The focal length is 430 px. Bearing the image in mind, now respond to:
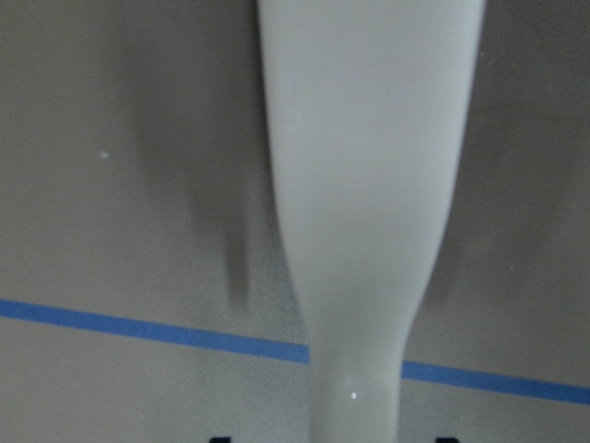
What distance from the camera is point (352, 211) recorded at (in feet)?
0.372

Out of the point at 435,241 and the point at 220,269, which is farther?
the point at 220,269

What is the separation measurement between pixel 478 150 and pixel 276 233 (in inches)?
2.87

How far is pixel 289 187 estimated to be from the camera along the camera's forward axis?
0.114 metres

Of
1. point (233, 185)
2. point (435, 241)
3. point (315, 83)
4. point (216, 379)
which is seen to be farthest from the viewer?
point (216, 379)

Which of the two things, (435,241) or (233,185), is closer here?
(435,241)

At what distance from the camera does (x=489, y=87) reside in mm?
125

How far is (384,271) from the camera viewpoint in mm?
122

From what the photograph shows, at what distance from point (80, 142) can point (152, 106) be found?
0.097ft

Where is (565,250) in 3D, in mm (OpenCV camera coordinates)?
(95, 11, 150)

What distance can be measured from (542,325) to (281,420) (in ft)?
0.399

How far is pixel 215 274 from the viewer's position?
16.5 centimetres

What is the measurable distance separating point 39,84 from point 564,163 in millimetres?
168

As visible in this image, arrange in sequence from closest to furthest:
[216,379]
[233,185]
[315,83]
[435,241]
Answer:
[315,83] → [435,241] → [233,185] → [216,379]

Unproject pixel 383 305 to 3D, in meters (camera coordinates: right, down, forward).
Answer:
(0.026, 0.025, 0.127)

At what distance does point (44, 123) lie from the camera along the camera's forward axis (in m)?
0.140

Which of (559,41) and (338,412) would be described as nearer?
(559,41)

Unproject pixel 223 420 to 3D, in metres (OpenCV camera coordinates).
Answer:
(-0.035, 0.096, 0.205)

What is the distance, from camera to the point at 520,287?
0.519 ft

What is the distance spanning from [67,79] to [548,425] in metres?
0.237

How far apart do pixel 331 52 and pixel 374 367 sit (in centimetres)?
9.6

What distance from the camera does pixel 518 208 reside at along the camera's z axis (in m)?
0.143

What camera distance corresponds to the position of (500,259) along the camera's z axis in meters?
0.153
